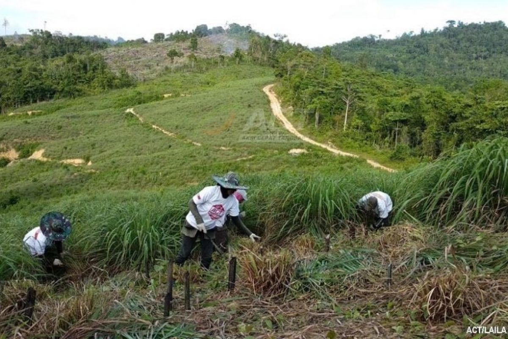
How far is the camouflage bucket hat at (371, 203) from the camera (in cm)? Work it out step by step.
Opposite edges: (372, 196), (372, 211)
Actual size ≈ 15.4 cm
Size in pixels = 211 - 196 = 15 px
Focal length ≈ 470 px
Depth = focal length * actual size / size in pixels = 470 * 15.4 / 15 = 482.5 cm
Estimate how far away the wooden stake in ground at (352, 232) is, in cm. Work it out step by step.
Opposite edges: (352, 224), (352, 238)
Actual size ≈ 13.5 cm
Size in pixels = 238 - 224 = 14 px
Depth = focal length * actual size / size in pixels = 470 * 13.5 / 14 = 453.2 cm
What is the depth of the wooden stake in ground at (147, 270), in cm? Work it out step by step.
Opposite edges: (147, 260), (147, 279)
Actual size ≈ 16.1 cm
Size in pixels = 279 - 260 = 19 px
Depth = focal length * actual size / size in pixels = 470 * 16.1 / 19 = 398.3 cm
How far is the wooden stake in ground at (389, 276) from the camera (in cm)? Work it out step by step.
Opposite edges: (390, 263), (389, 287)
Actual size ≈ 14.5 cm
Size in pixels = sqrt((390 - 389)^2 + (287 - 263)^2) = 24 px
Depth = focal length * actual size / size in pixels = 470 * 14.5 / 24 = 284.0 cm
